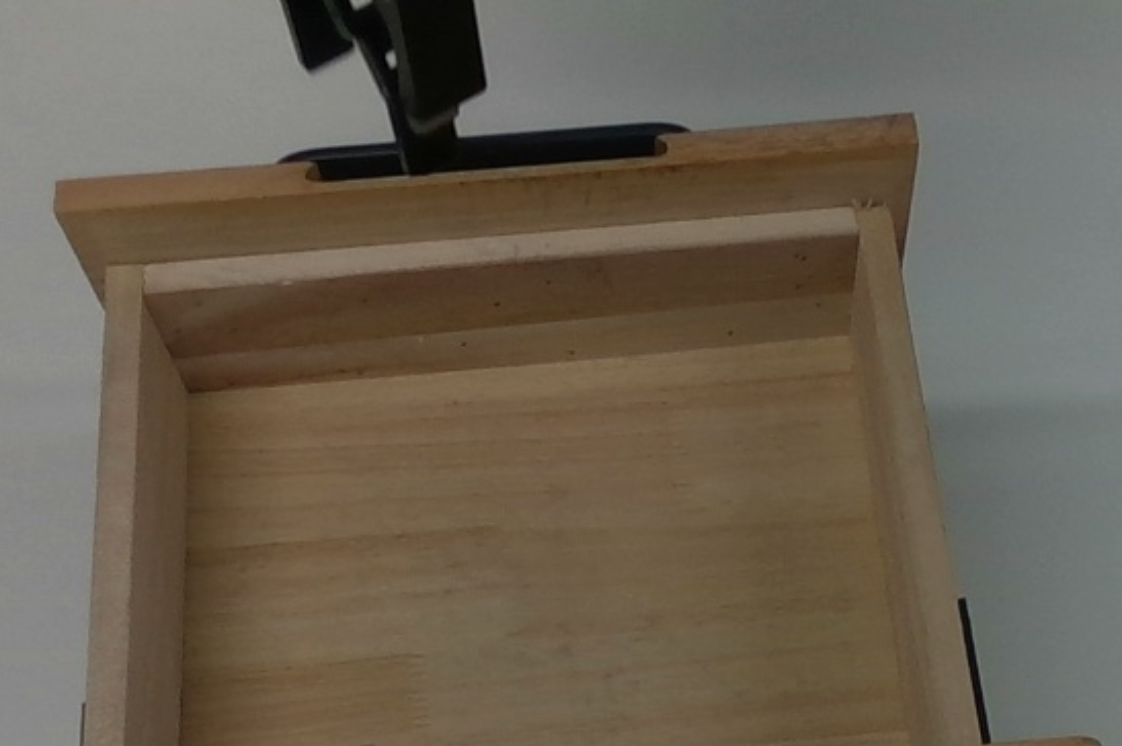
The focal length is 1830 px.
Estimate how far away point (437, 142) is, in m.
0.656
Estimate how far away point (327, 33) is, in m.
0.698
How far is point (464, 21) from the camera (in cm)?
60.0
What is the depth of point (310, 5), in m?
0.684
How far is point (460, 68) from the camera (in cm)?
62.0
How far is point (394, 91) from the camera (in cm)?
62.9
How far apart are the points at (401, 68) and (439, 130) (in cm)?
4.2
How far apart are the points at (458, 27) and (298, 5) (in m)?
0.113
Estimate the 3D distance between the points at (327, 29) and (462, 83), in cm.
10.7
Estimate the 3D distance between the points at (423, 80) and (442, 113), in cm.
4.1
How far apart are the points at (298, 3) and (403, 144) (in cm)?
7.5
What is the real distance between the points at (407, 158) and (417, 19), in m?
0.083
